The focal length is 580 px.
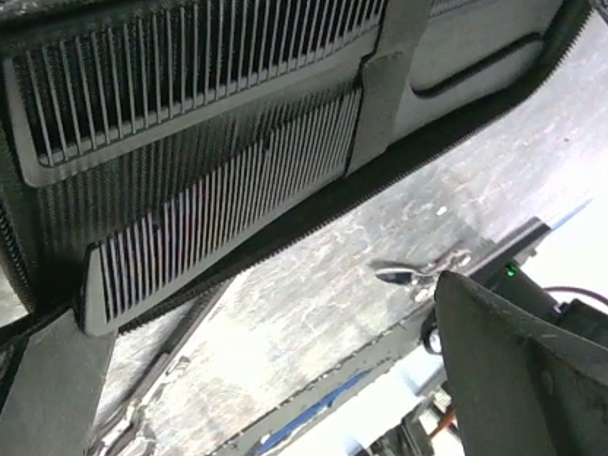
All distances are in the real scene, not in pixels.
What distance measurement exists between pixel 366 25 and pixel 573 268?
0.83 m

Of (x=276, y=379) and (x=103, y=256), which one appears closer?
(x=103, y=256)

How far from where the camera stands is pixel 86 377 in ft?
0.42

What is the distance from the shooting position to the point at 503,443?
0.11 metres

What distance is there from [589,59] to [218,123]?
0.903ft

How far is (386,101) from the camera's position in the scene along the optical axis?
0.566ft

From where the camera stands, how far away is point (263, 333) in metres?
0.27

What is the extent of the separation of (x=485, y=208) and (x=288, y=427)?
217 mm

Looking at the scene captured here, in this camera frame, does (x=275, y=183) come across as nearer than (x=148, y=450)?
Yes

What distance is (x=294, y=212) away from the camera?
0.17m

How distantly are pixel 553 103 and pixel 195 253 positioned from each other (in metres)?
0.27

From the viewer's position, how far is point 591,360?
0.300 ft

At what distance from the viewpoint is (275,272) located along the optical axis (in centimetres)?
23.0

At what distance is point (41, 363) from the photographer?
0.10 meters

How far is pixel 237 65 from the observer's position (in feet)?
0.39

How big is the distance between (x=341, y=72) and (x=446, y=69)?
0.06 m

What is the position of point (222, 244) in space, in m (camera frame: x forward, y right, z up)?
(0.155, -0.022, -0.004)

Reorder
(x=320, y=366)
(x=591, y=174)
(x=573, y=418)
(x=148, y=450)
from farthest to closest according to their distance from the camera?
(x=591, y=174)
(x=320, y=366)
(x=148, y=450)
(x=573, y=418)

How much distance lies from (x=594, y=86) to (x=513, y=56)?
0.657 ft

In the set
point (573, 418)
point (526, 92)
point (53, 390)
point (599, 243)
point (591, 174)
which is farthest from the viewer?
point (599, 243)

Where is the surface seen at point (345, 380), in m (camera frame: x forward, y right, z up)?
(0.465, 0.033, -0.122)

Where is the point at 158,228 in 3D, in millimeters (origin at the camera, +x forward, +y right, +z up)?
(132, -34, 0)

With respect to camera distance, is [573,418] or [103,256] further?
[103,256]
